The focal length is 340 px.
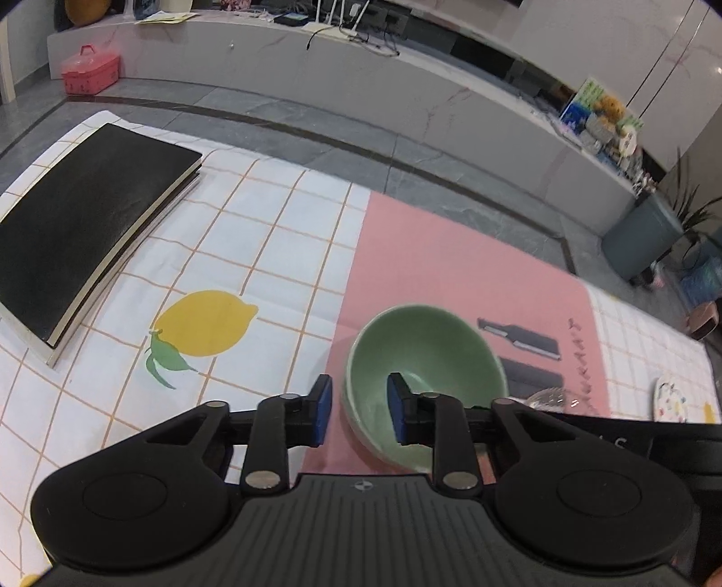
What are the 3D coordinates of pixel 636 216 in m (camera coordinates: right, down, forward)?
(1.198, -0.374, 1.074)

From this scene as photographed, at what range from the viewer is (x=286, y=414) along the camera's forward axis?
0.098m

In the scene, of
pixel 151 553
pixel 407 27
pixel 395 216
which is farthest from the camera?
pixel 407 27

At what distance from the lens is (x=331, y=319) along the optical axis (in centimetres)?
23.3

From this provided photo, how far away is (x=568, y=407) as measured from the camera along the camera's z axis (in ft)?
0.822

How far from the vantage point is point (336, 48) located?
0.927m

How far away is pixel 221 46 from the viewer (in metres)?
0.930

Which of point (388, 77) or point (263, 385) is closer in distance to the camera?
point (263, 385)

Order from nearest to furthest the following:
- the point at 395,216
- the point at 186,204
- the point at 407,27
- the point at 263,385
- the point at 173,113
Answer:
the point at 263,385
the point at 186,204
the point at 395,216
the point at 173,113
the point at 407,27

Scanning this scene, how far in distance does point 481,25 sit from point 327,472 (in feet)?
4.891

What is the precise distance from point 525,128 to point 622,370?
1.082 meters

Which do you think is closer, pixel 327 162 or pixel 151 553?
pixel 151 553

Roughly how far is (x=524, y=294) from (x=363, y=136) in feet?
3.304

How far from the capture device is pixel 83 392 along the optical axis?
0.152m

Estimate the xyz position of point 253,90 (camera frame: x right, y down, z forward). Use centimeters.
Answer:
(-42.5, -83.2, 108.6)

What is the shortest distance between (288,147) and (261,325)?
919 mm

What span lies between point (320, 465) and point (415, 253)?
7.56 inches

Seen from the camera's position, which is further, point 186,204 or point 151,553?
point 186,204

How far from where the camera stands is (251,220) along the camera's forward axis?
0.851ft

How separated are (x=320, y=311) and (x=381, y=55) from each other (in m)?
1.107

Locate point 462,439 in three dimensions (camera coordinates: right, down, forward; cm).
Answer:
(2.5, 3.4, 7.5)

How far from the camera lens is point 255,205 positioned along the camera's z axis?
0.268 metres

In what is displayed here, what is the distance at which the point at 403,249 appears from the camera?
0.290 m
